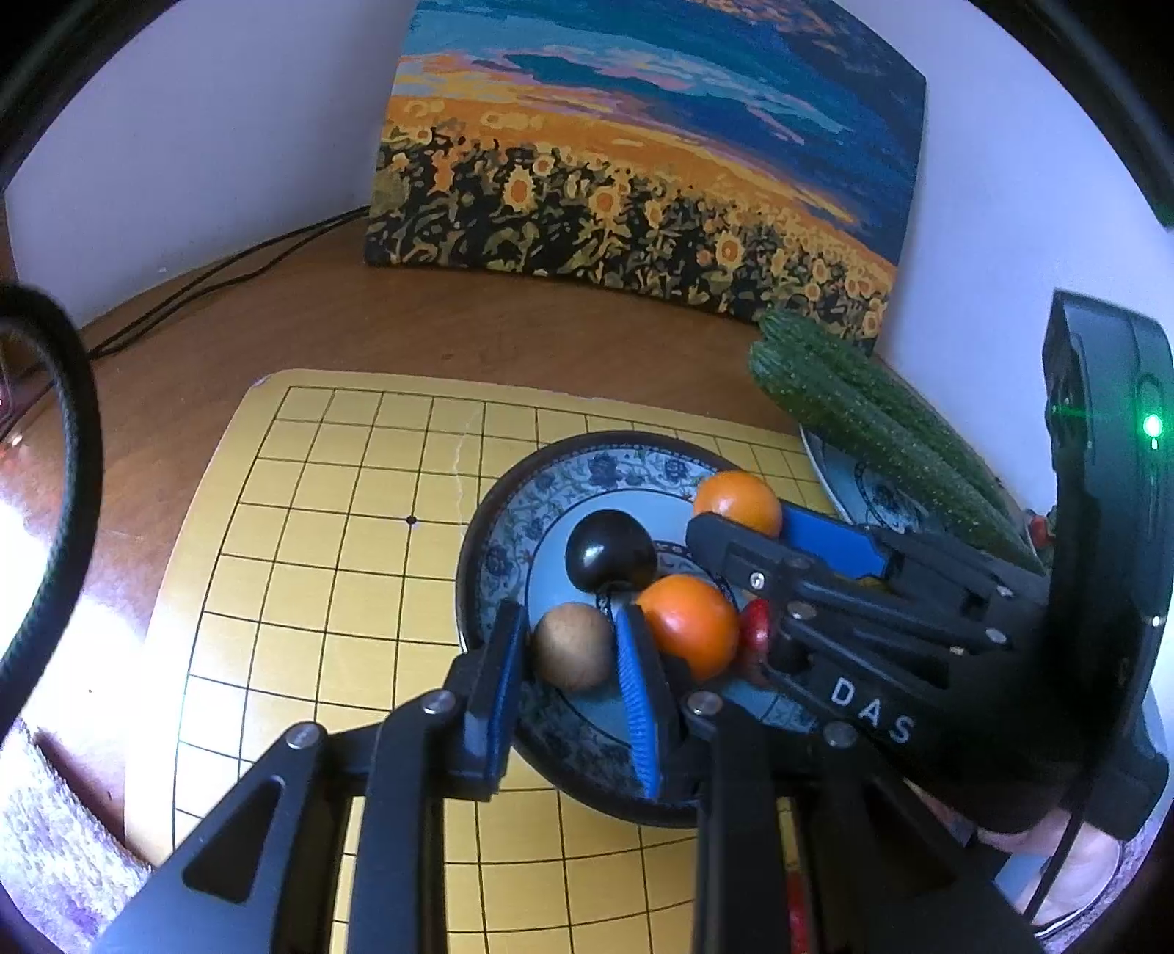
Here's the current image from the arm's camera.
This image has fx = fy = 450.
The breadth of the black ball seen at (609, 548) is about 3 cm.
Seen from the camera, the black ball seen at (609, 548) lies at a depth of 13 cm.
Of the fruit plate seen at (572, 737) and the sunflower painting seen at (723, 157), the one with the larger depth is the sunflower painting.
